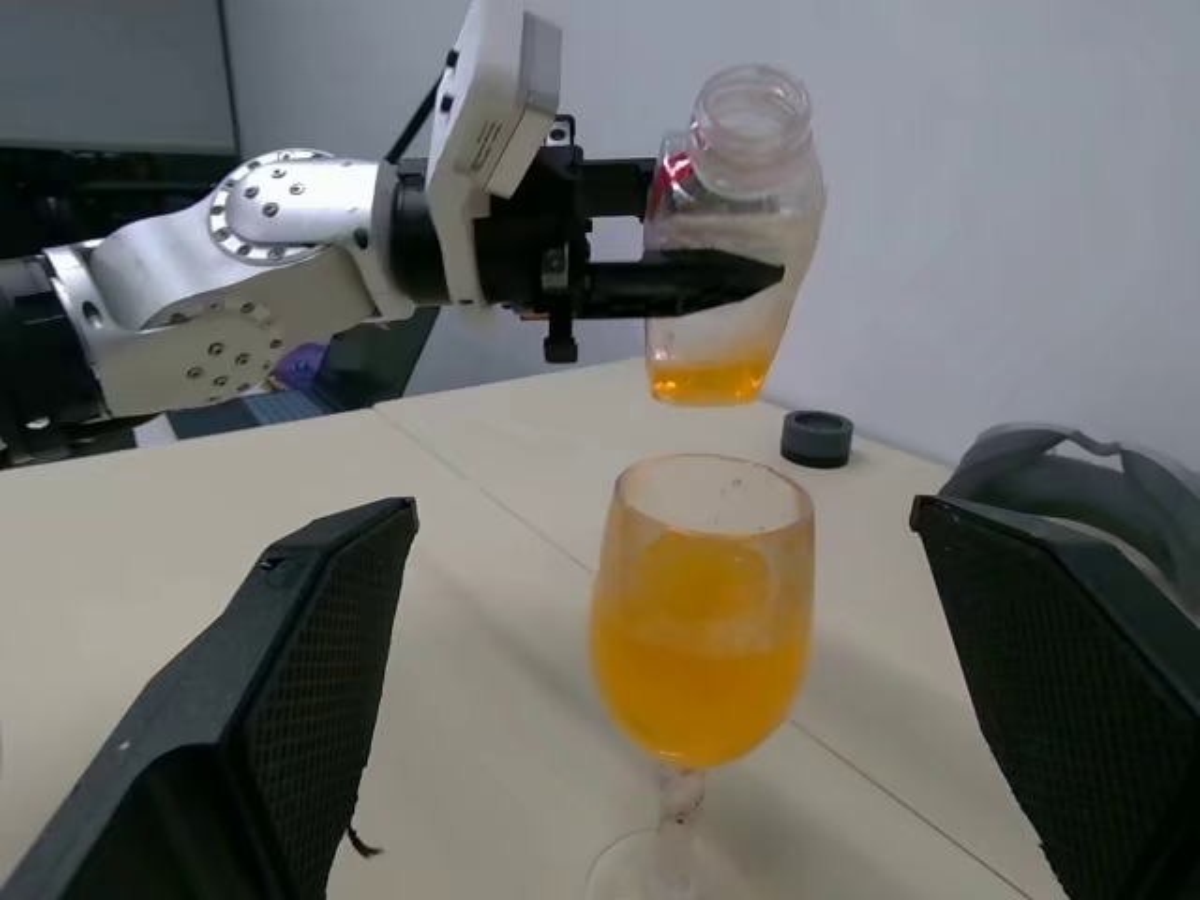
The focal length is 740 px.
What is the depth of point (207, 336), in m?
0.261
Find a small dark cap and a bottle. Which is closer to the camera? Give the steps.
Small dark cap: at (818, 435), depth ≈ 66.8 cm
Bottle: at (735, 237), depth ≈ 25.3 cm
Depths: 25.3 < 66.8
Answer: bottle
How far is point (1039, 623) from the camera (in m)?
0.075
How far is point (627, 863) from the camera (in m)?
0.306
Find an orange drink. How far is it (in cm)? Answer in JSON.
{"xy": [702, 659], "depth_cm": 21.6}
